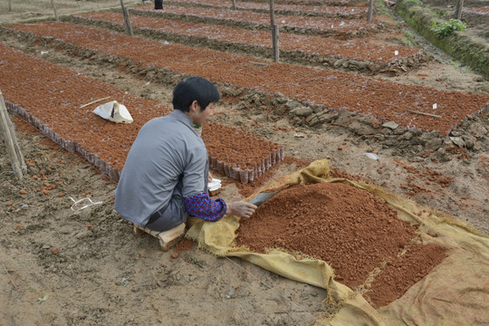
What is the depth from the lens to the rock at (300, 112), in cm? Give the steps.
Opposite edges: (289, 111), (313, 111)
Real size across the view ≈ 40.8 cm
Size in the image = 313 - 289 = 24 px
Focal length ≈ 360 px
Depth = focal length · real size / size in the image = 360 · 40.8 / 24 = 612.0 cm
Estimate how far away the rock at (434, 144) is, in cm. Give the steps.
Opposite edges: (426, 148), (442, 139)
Real size across the view ≈ 26.7 cm
Size in the image = √((442 - 426)² + (148 - 139)²) = 18 px
Depth = focal length · real size / size in the image = 360 · 26.7 / 18 = 534.0 cm
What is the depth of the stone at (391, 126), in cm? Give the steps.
Opposite edges: (383, 123), (397, 127)
Real size across the view ≈ 22.9 cm
Size in the image = √((397 - 383)² + (127 - 123)²) = 15 px
Depth = focal length · real size / size in the image = 360 · 22.9 / 15 = 549.6 cm
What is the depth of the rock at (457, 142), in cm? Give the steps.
Opposite edges: (449, 136), (465, 146)
Real size across the view ≈ 25.2 cm
Size in the image = √((465 - 449)² + (146 - 136)²) = 19 px
Depth = focal length · real size / size in the image = 360 · 25.2 / 19 = 477.5 cm
